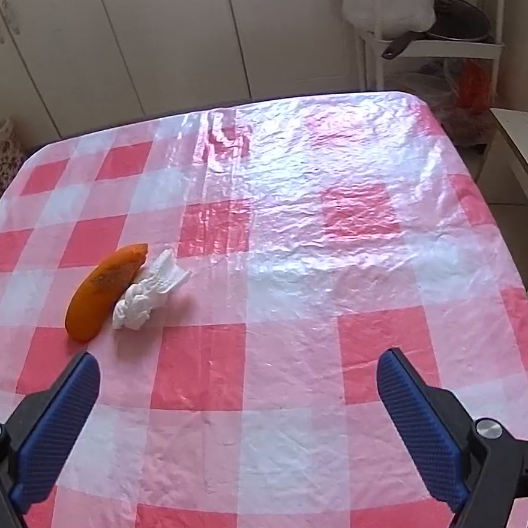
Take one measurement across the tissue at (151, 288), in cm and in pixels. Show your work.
Actual size ≈ 6.0 cm
Opposite edges: (113, 327), (176, 263)
Apparent size = √((176 - 113)² + (327 - 263)²) = 90 px
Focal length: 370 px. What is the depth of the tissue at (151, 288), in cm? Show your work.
Distance from the camera = focal length · actual size / apparent size = 370 · 6.0 / 90 = 24.7 cm
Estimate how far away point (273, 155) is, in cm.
32.8
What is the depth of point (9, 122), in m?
1.122
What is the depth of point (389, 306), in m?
0.211
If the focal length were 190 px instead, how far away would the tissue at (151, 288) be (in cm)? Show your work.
Distance from the camera = focal length · actual size / apparent size = 190 · 6.0 / 90 = 12.7 cm
